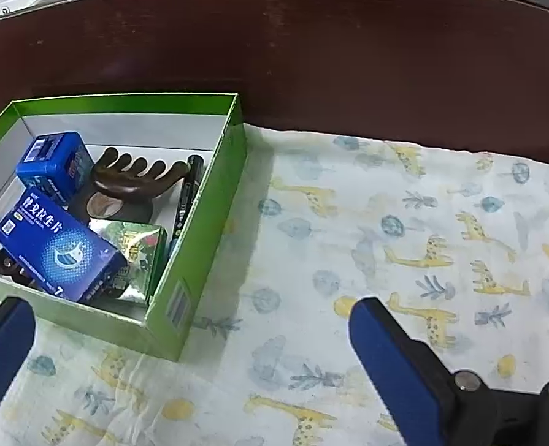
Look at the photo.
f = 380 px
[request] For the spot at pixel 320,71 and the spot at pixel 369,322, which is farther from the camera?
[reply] spot at pixel 320,71
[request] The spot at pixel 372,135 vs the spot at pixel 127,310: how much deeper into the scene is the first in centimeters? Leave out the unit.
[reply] 6.8
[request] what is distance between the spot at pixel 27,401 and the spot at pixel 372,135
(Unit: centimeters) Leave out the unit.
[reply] 35.4
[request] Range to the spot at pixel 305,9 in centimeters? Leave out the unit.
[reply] 24.5
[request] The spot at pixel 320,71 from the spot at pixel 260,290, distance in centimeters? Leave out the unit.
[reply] 17.6
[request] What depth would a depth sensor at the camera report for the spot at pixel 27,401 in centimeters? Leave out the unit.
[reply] 20.8
